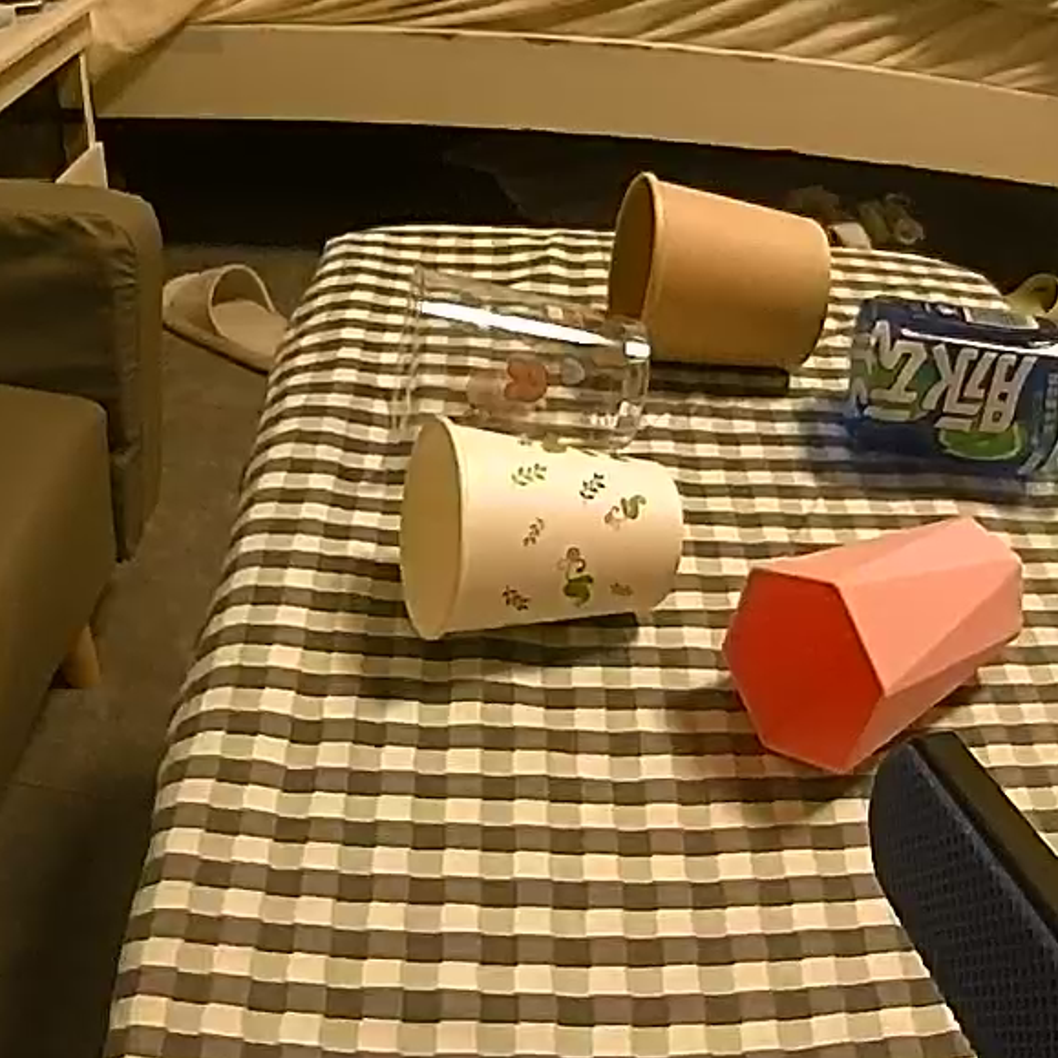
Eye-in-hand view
Input: To swap the places of the brown paper cup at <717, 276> and the blue bottle at <971, 391>, which way in the image must the blue bottle at <971, 391> move, right or left?
Output: left
Input: Suppose the blue bottle at <971, 391> gets packed so it sits right over the brown paper cup. In the photo, does the blue bottle at <971, 391> move left or right?
Output: left
